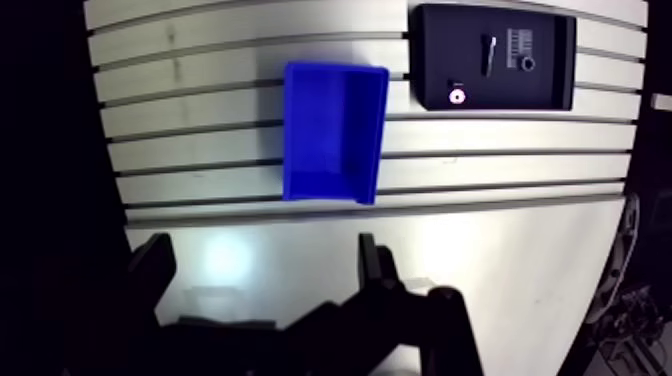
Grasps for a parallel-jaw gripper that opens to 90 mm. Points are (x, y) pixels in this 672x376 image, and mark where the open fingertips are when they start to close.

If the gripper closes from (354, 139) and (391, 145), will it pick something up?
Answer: Yes

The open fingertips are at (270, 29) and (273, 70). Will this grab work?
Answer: No

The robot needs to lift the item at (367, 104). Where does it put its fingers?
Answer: [[357, 134], [389, 134]]

